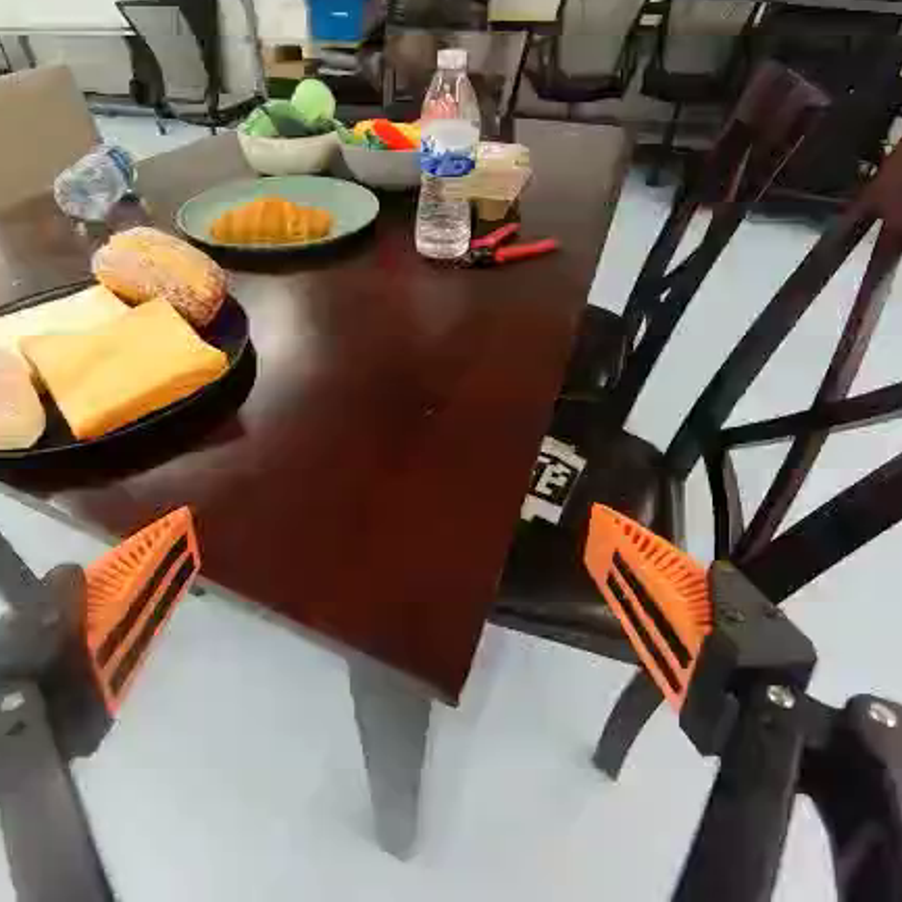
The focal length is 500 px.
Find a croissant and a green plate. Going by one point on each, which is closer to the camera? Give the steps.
Croissant: at (271, 219), depth ≈ 57.0 cm
Green plate: at (351, 203), depth ≈ 68.0 cm
Compare the depths: 57.0 < 68.0
Closer: croissant
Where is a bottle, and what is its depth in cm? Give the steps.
Position in the image: (451, 119)
Opposite edges: (419, 153), (475, 156)
Apparent size = √((475 − 419)² + (156 − 153)²) = 56 px
True size ≈ 5.6 cm
Depth = focal length × true size / apparent size = 500 × 5.6 / 56 = 50.0 cm
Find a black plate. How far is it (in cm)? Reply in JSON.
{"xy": [230, 330], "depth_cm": 43.9}
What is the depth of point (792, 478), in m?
0.508
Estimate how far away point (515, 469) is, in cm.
32.4
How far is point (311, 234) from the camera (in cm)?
58.6
